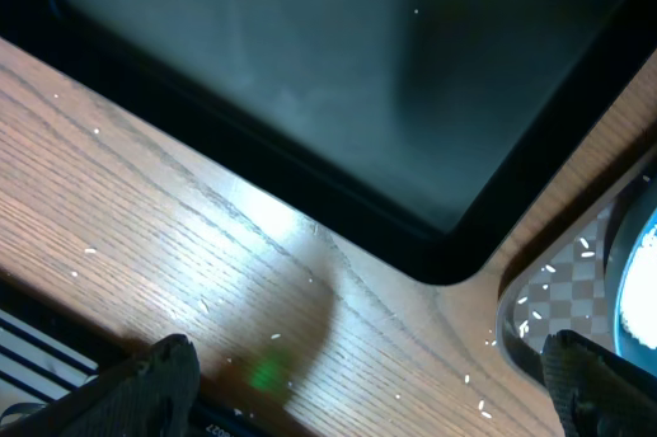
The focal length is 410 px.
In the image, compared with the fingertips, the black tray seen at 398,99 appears higher.
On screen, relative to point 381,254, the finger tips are lower.
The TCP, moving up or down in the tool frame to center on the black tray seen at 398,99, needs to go 3 cm up.
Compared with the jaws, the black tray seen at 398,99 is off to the right.
